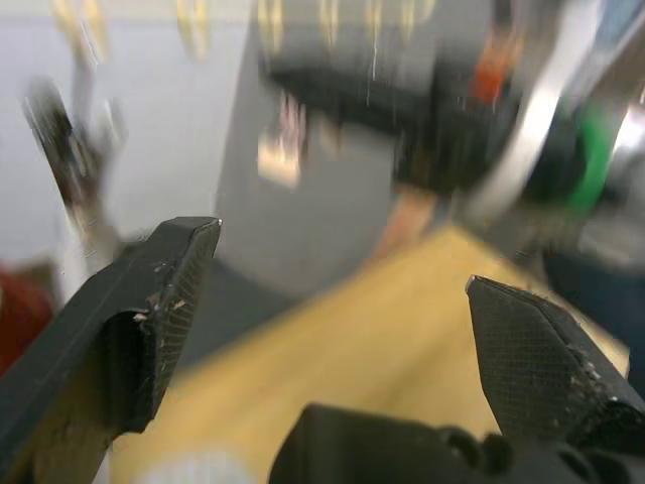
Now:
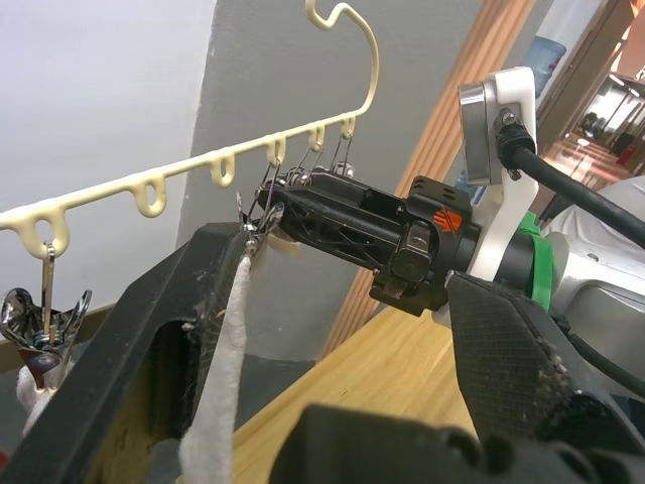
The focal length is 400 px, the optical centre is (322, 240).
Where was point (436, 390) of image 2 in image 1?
[451, 304]
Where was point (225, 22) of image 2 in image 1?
out of view
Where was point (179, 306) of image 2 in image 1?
on the gripper
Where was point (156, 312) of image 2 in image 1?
on the gripper
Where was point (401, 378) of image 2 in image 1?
[416, 291]
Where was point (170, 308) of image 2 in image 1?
on the gripper
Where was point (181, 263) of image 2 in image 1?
on the gripper
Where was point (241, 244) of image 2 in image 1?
on the gripper
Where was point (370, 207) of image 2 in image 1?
moved
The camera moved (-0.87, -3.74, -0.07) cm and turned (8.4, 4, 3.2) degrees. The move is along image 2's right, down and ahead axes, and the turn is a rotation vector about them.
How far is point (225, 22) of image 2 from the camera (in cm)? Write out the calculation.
Match in image 1: out of view, so can't triangulate
Depth: about 84.1 cm
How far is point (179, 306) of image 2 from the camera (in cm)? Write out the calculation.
Match in image 1: it moves with the camera, so can't triangulate
Depth: about 6.4 cm
